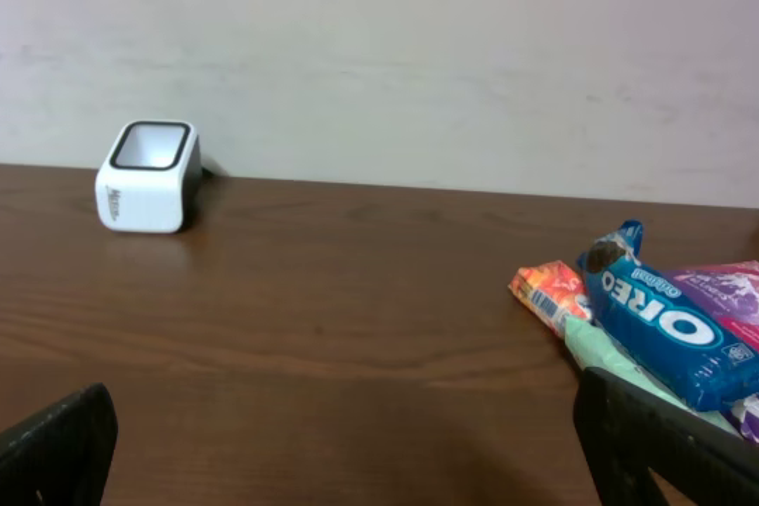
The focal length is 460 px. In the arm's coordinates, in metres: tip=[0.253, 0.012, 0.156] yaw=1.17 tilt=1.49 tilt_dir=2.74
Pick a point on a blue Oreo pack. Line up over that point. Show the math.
Blue Oreo pack: pixel (661, 326)
Where the gripper would land: below the picture
Offset right in the picture ≈ 0.216 m
Offset up in the picture ≈ 0.171 m
Picture right, in the arm's axes = (cos(yaw), sin(yaw)) = (cos(1.17), sin(1.17)) = (0.390, 0.921)
Picture up, in the arm's axes = (-sin(yaw), cos(yaw)) = (-0.921, 0.390)
Move = offset right × picture right + offset up × picture up = 0.216 × (0.390, 0.921) + 0.171 × (-0.921, 0.390) = (-0.073, 0.266) m
New position = tip + move = (0.253, 0.012) + (-0.073, 0.266) = (0.180, 0.278) m
Distance to move = √((-0.073)² + 0.266²) = 0.276 m
Lined up before moving (within 0.02 m)? 0.276 ≥ 0.02, so no
